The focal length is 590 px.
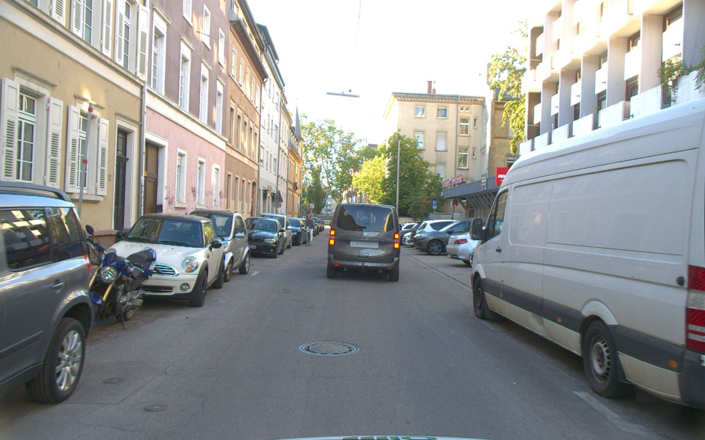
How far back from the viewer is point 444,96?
6706 centimetres

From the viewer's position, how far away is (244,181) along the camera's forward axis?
3667 centimetres

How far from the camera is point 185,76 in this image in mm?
22681

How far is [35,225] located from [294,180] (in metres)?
69.9

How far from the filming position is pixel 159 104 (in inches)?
758

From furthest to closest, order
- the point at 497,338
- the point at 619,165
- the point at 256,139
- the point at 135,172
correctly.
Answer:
the point at 256,139, the point at 135,172, the point at 497,338, the point at 619,165

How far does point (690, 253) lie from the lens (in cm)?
436

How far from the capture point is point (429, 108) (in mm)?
67530

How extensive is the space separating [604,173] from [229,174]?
2723 cm

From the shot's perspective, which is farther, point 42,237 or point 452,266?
point 452,266

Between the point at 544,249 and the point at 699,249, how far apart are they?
287 centimetres

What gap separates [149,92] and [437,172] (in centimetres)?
4590

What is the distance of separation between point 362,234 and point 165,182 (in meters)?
8.96

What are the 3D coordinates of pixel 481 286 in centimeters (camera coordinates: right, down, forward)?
(207, 113, 997)

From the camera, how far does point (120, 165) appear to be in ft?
54.8

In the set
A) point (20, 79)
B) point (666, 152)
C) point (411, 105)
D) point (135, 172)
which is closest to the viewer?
point (666, 152)

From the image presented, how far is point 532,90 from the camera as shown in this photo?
51.7 m

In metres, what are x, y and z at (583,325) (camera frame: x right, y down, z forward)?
(2.28, 1.05, 6.00)

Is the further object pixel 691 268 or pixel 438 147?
pixel 438 147

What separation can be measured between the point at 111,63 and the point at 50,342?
39.7 feet

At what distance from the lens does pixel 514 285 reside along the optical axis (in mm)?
8178

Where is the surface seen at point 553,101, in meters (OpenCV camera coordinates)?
(15.06, -8.48, 45.62)

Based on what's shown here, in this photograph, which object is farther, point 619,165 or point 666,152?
point 619,165
